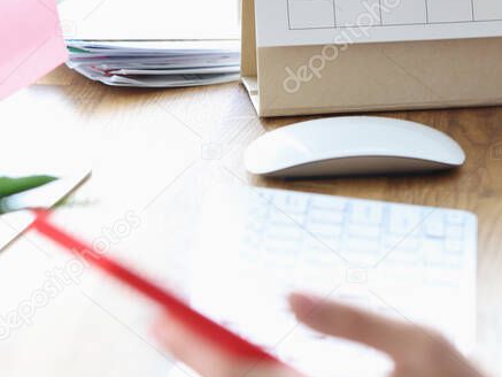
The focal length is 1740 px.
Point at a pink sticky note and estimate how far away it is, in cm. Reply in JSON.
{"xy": [18, 12], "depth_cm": 93.8}
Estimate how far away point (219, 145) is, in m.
0.955
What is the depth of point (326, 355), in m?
0.746
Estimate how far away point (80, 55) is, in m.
1.039
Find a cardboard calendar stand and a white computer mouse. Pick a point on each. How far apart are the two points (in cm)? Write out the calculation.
Cardboard calendar stand: at (422, 63), depth ≈ 99.5 cm
White computer mouse: at (350, 148), depth ≈ 91.2 cm
Offset in the image plane ≈ 6.3 cm
Depth offset = 99.5 - 91.2 = 8.3 cm
Distance = √(offset in the image plane² + depth offset²) = √(6.3² + 8.3²) = 10.4 cm
